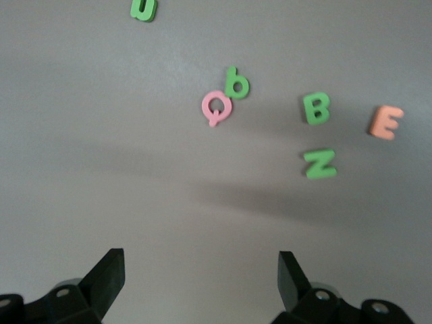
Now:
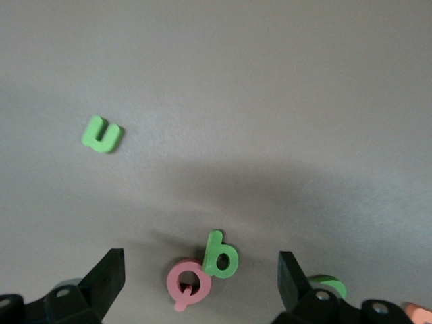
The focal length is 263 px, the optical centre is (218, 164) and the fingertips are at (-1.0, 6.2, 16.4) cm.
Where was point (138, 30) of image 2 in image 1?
out of view
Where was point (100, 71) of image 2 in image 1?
out of view
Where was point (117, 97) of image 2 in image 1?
out of view
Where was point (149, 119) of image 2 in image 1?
out of view
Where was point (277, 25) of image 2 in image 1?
out of view
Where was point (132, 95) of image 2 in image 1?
out of view
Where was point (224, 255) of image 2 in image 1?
[238, 82]
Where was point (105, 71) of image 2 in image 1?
out of view
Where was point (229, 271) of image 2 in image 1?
[242, 93]
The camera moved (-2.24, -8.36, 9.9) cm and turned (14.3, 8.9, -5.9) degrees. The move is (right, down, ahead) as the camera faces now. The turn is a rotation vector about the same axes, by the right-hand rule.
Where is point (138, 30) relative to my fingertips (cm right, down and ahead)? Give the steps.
Same point in image 1: out of view, so can't triangulate
Depth ≈ 20.7 cm
Right of the camera ≈ -6.4 cm
Down from the camera ≈ -10.7 cm
Offset = (right, down, depth) - fingertips = (-6.4, -10.7, 20.7) - (-1.0, 6.2, 16.4) = (-5.4, -16.9, 4.3) cm
Would closing now pinch that exact spot? no
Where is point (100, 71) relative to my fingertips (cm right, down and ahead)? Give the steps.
Same point in image 1: out of view, so can't triangulate
Depth ≈ 20.7 cm
Right of the camera ≈ -9.4 cm
Down from the camera ≈ -7.5 cm
Offset = (right, down, depth) - fingertips = (-9.4, -7.5, 20.7) - (-1.0, 6.2, 16.4) = (-8.4, -13.7, 4.3) cm
Would closing now pinch that exact spot? no
